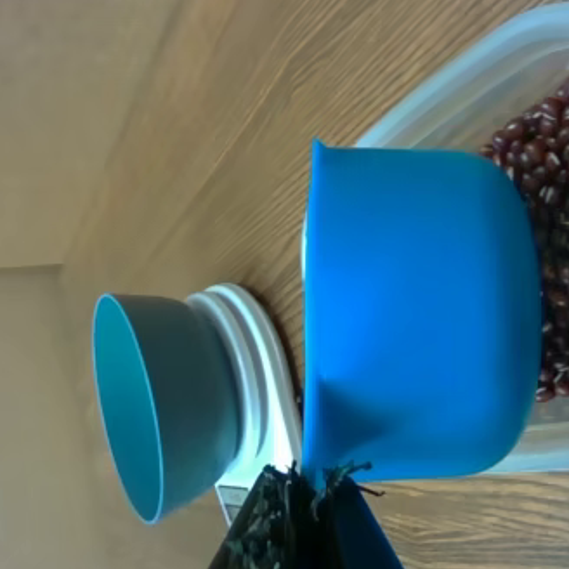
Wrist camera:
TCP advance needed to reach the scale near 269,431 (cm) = 24.8
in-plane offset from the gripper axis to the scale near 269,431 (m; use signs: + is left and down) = [0.038, 0.179]
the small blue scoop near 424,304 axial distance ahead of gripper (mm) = 28
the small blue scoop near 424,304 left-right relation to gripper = right
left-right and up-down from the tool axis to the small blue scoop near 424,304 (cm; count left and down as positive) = [-2.0, -2.3]
